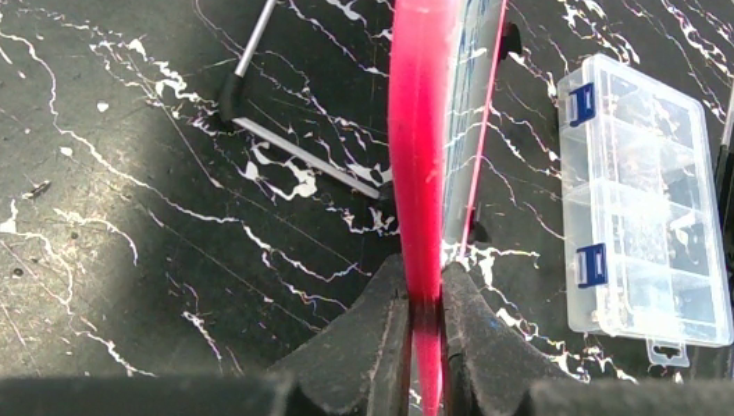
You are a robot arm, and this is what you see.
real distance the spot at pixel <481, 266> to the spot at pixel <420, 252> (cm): 28
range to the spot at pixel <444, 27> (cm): 7
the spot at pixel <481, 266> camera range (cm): 37
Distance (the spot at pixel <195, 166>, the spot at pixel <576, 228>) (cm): 25
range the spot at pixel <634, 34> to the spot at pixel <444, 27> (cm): 54
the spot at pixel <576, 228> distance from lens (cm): 40
